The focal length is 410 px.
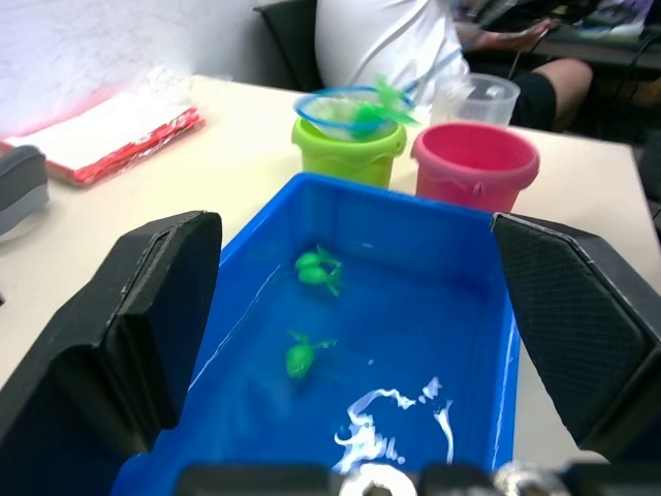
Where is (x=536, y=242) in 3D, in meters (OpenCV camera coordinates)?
(0.041, -0.001, 0.079)

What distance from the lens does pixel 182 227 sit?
0.246 ft

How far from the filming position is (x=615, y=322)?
0.197 ft

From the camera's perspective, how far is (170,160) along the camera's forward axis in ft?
1.812

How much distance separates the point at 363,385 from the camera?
262 mm

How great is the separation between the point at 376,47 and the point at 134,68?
536 millimetres

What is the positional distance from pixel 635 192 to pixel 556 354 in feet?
1.784

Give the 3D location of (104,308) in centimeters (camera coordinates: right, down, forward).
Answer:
(-3.2, 0.9, 5.8)

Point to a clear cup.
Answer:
(477, 98)

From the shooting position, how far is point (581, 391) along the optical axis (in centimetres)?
6.7

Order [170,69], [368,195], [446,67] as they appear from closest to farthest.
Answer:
[368,195] → [170,69] → [446,67]

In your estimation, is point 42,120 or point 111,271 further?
point 42,120

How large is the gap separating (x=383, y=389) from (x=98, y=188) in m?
0.424

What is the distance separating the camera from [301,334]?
0.964 feet

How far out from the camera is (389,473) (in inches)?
2.00

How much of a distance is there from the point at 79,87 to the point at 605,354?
765 mm

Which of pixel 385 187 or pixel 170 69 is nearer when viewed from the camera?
pixel 385 187

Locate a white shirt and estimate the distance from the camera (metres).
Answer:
(382, 40), 0.940 metres

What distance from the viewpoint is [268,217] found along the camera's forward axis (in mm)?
299
